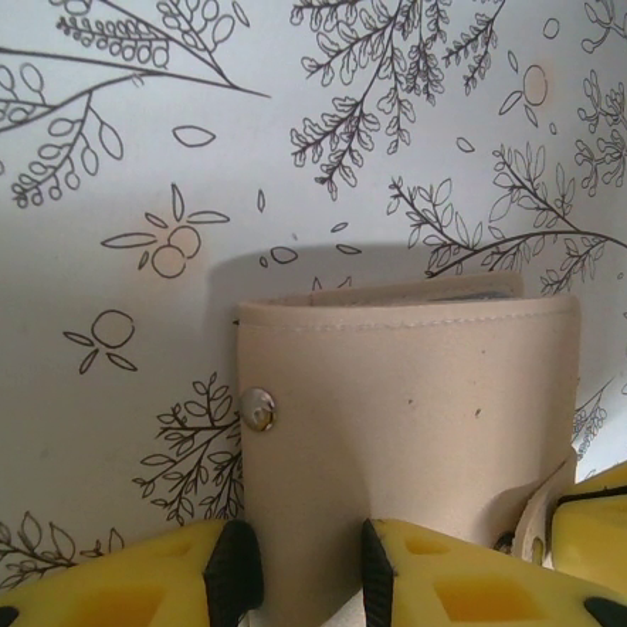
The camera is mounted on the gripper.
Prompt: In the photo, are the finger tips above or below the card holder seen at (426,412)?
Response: Below.

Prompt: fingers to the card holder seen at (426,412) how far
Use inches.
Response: 1.2 inches.

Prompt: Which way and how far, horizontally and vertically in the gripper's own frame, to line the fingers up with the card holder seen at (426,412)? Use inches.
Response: Right 0.8 inches and up 0.8 inches.

